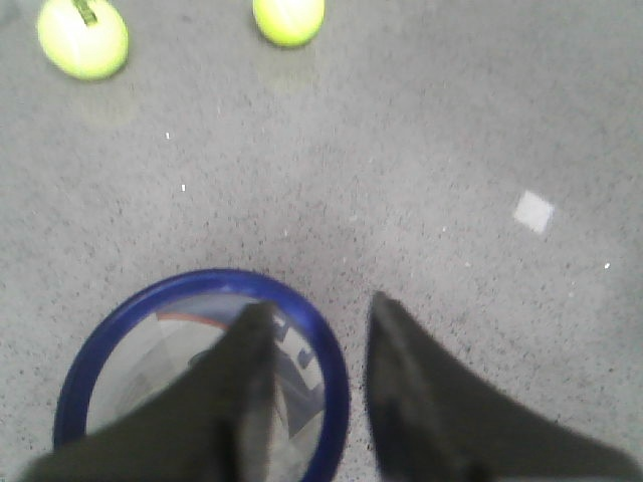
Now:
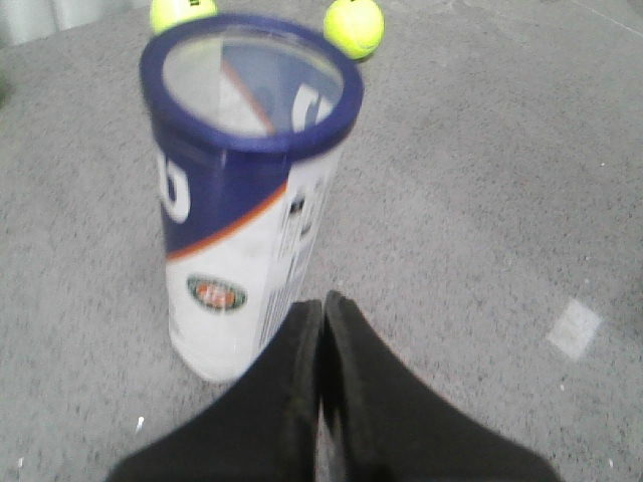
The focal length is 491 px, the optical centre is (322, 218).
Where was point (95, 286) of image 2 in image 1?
hidden
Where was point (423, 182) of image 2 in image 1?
[396, 202]
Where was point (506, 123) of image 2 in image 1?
[477, 98]
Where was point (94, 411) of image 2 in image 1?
out of view
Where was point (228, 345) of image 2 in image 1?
out of view
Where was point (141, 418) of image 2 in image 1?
out of view
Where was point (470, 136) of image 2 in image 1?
[440, 125]
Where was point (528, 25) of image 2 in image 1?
out of view
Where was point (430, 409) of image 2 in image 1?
on the gripper
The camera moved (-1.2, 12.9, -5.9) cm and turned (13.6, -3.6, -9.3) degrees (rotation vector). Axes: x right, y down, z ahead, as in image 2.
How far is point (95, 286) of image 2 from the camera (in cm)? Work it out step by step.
Same point in image 1: hidden, so can't triangulate
Estimated depth ~ 33.9 cm
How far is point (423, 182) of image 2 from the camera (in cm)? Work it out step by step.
Same point in image 1: (396, 202)
Lens distortion: small
Corrected for the turn = (396, 202) rotated by (-13.6, 3.6, 9.3) degrees = (422, 335)
Parallax in y = 335 - 182 = 153 px
Pixels from centre = 335 - 218 = 117 px
Depth = (focal length * move down - pixels from centre * move ahead) / parallax = (491 * 12.9 - 117 * (-5.9)) / 153 = (6333.9 - (-690.3)) / 153 = 7024.2 / 153 = 45.9 cm
